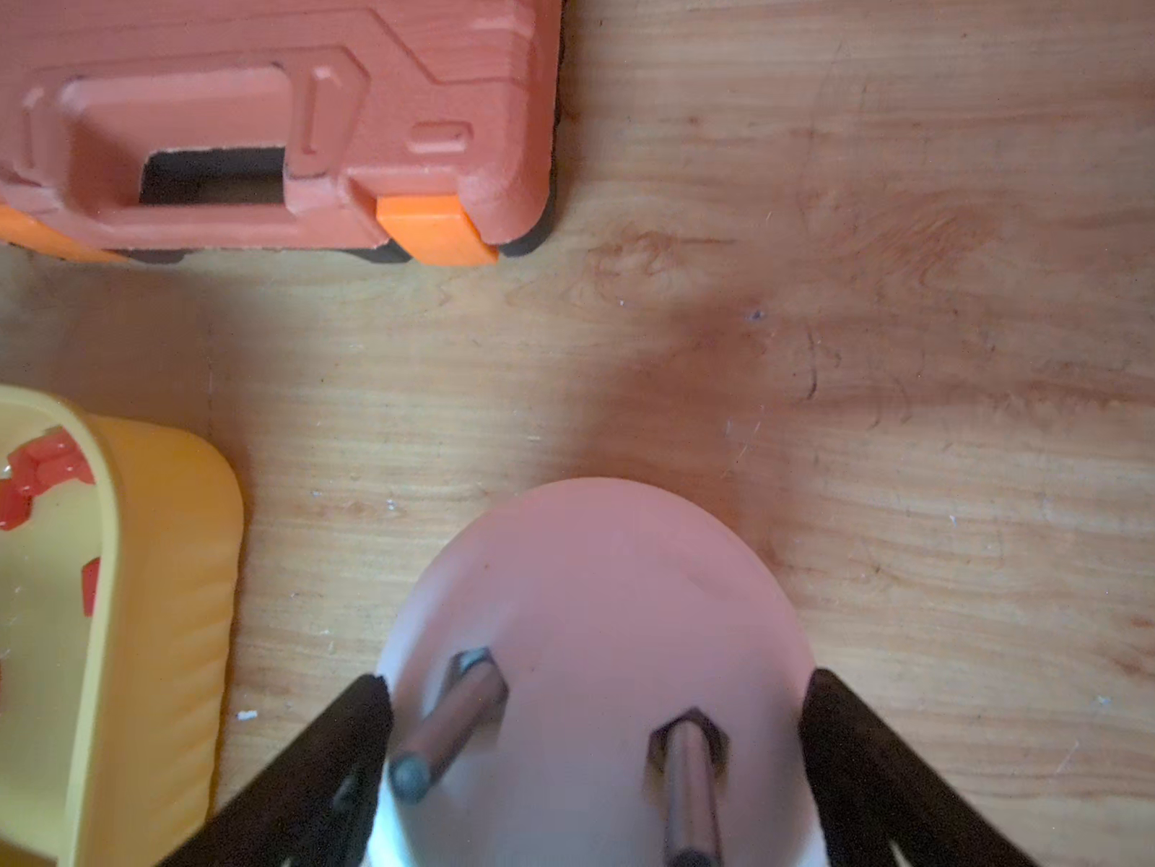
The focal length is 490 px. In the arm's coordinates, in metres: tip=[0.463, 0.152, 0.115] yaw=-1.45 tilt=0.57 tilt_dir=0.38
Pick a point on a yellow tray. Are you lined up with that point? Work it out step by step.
Yellow tray: pixel (79, 781)
Spot straight below the gripper: (599, 699)
Offset right in the picture ≈ -0.179 m
Offset up in the picture ≈ -0.055 m
Picture right, in the arm's axes = (cos(yaw), sin(yaw)) = (cos(-1.45), sin(-1.45)) = (0.121, -0.993)
Picture up, in the arm's axes = (-sin(yaw), cos(yaw)) = (0.993, 0.121)
Move = offset right × picture right + offset up × picture up = -0.179 × (0.121, -0.993) + (-0.055) × (0.993, 0.121) = (-0.076, 0.171) m
Goal = tip + move = (0.463, 0.152) + (-0.076, 0.171) = (0.387, 0.323) m
Length of the move = √((-0.076)² + 0.171²) = 0.187 m
Lined up (within 0.02 m)? 0.187 ≥ 0.02, so no
